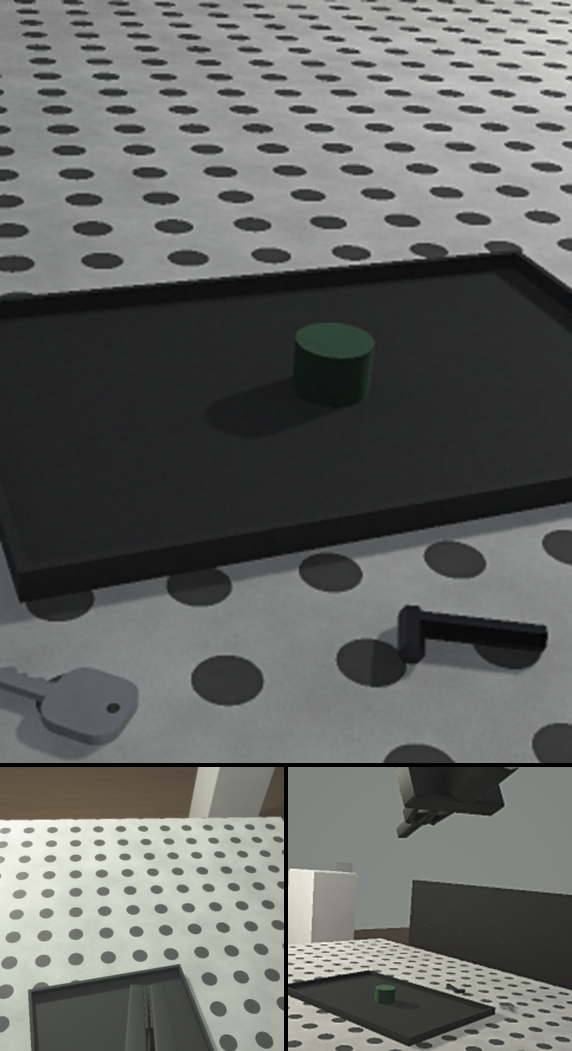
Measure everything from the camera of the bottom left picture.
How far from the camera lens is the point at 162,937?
55.5cm

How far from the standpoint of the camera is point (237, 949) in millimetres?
551

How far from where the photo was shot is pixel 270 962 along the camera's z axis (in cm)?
53.8

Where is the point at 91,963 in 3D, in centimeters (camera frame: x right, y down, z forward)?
(-7.0, 7.6, 51.3)

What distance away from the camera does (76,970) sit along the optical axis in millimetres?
503

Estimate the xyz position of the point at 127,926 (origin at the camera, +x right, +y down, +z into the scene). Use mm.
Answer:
(-23, 26, 566)

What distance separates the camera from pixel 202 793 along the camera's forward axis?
1.554 m

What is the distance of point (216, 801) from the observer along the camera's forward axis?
1447mm

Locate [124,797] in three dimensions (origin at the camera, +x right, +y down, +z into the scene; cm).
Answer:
(-9.7, -63.6, 209.6)

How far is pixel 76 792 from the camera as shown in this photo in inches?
82.50

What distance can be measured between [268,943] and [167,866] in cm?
22.2

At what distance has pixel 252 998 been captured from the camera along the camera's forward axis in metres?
0.494

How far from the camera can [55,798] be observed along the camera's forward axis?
203.2 cm
